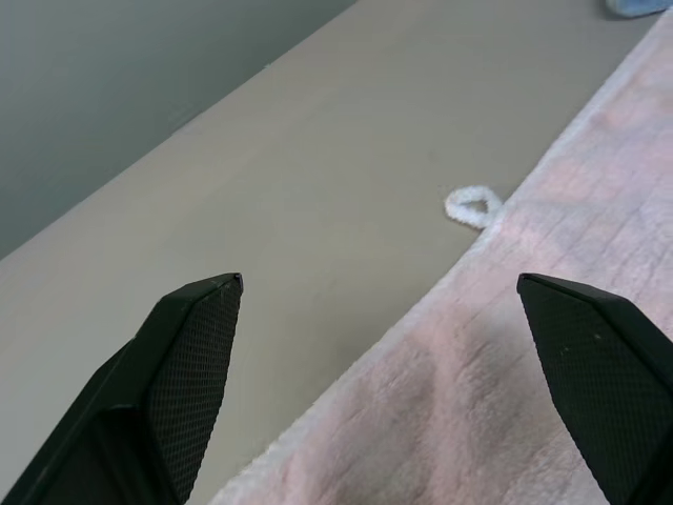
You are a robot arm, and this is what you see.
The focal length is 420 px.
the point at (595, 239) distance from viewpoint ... 19 centimetres.
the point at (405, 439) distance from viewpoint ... 16 centimetres.
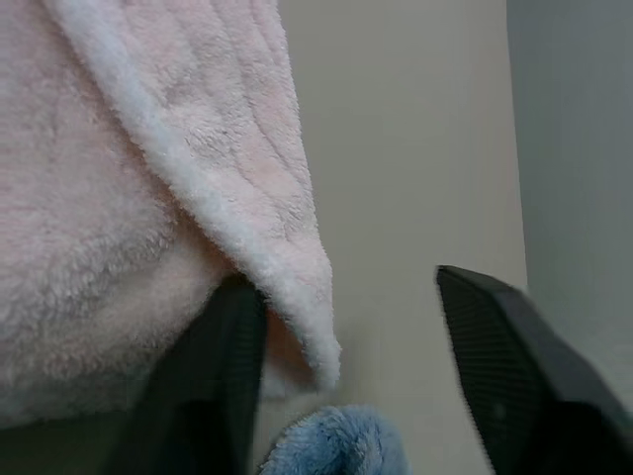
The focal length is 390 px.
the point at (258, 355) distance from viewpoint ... 8 centimetres.
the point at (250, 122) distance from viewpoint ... 11 centimetres.
